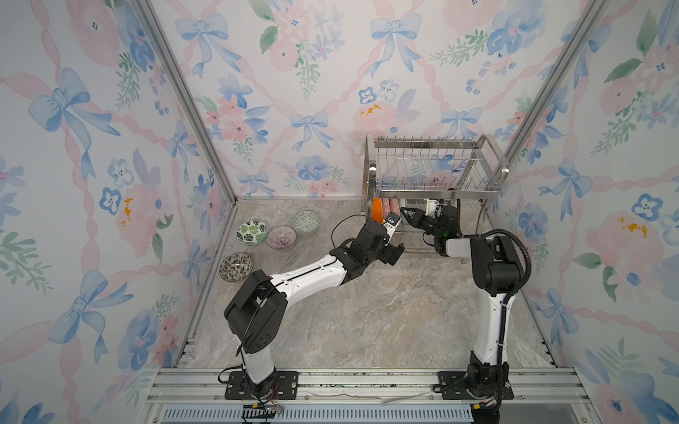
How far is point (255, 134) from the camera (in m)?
1.015
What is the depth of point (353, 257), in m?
0.657
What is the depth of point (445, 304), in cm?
91.4
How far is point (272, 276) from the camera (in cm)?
50.3
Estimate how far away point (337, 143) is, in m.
1.052
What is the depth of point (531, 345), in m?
0.830
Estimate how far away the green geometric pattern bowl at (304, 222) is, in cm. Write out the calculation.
Endpoints: (295, 212), (314, 232)
True span ≈ 11.4 cm
Span in pixels = √((314 - 295)² + (232 - 212)²) = 28 px
Focal length ≈ 260 px
Depth = focal length × true span / span in pixels = 260 × 11.4 / 28 = 105.9 cm
